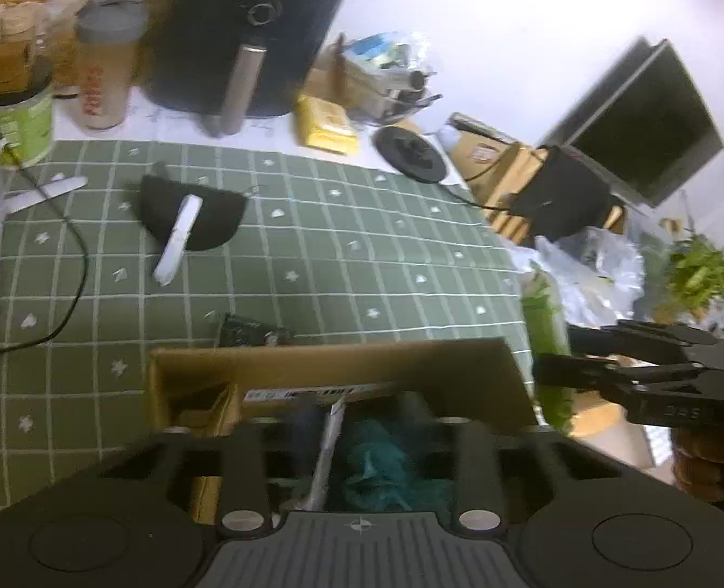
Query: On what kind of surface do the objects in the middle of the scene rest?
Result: They rest on a table covered with a green cloth patterned with pale lines and small shapes.
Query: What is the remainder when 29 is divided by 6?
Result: The remainder is 5.
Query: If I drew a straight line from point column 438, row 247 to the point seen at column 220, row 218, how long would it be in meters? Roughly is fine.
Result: About 0.34 m.
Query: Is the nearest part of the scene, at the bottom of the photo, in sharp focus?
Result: No, it is blurred.
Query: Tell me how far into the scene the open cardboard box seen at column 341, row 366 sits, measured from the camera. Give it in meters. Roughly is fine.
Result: About 0.25 m.
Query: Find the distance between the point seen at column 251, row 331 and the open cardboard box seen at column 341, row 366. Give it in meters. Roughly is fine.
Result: About 0.15 m.
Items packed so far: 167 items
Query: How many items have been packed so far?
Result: So far, 167 items have been packed.
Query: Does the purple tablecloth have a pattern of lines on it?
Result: Yes, but the tablecloth is green.
